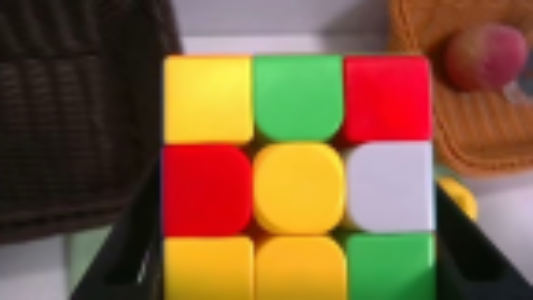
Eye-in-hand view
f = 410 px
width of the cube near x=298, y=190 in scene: 0.018m
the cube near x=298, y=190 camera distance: 0.081m
